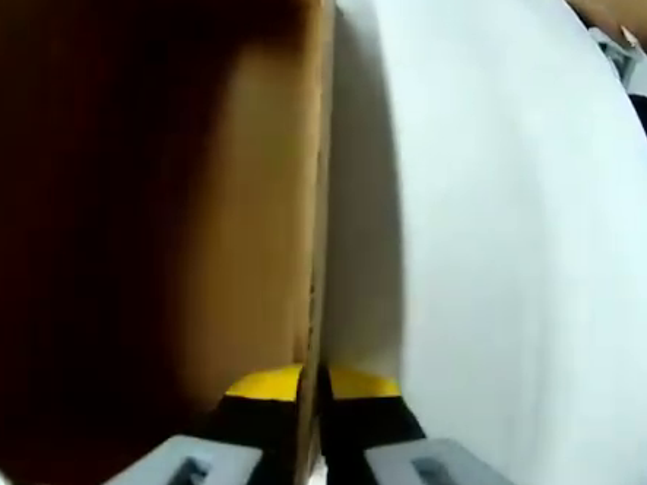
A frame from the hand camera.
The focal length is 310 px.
farther from camera (the spot at <244, 2> vs the spot at <219, 314>): the spot at <244, 2>
the spot at <368, 225> depth value: 13.9 centimetres
real distance the spot at <219, 314> to the spot at <216, 5>: 20.8 centimetres
nearest to cam (the spot at <180, 349>|the spot at <459, 6>): the spot at <180, 349>
estimated depth of the spot at <216, 5>: 16.2 centimetres
